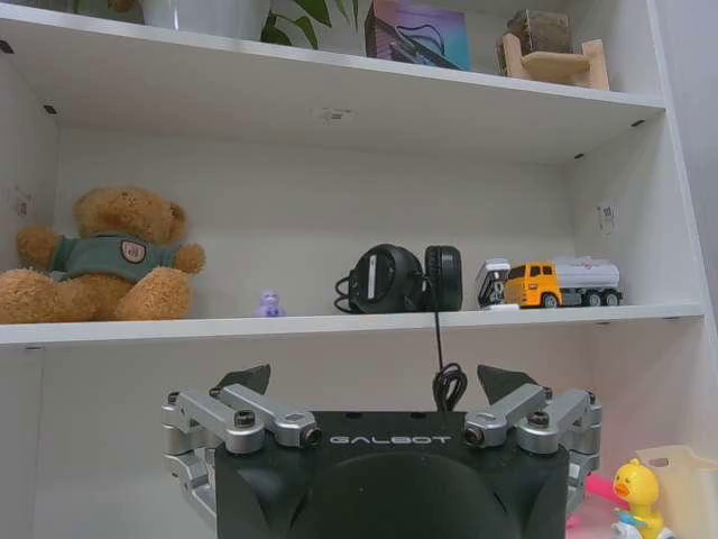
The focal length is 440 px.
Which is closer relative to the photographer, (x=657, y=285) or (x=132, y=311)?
(x=132, y=311)

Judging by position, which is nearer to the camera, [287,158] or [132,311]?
[132,311]

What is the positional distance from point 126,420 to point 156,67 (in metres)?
0.493

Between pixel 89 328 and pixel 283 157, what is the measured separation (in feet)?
1.481

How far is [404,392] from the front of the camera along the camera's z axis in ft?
2.503

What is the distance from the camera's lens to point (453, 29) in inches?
28.21

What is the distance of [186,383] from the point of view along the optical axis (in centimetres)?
67.2

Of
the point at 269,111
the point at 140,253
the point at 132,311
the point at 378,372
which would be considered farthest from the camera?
the point at 378,372

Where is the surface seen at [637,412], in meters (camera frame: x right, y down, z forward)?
(0.508, 0.253, 0.775)

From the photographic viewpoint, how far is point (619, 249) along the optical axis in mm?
811

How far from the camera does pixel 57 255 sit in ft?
1.851

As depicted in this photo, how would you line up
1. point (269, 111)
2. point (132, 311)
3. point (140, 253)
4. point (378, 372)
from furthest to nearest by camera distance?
1. point (378, 372)
2. point (269, 111)
3. point (140, 253)
4. point (132, 311)

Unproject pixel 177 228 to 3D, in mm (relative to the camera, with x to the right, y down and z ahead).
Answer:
(-270, -65, 678)

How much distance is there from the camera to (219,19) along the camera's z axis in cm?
56.3

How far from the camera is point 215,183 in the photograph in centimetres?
74.0

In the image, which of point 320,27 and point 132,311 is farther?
point 320,27

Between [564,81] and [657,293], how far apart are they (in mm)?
412

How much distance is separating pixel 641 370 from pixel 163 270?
796mm

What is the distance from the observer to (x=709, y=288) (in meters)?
0.669

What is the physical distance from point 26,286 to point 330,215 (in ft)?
1.528

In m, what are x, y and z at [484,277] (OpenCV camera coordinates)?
(0.203, 0.011, 0.678)

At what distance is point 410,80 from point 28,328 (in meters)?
0.540

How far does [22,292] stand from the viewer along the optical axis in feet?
1.432
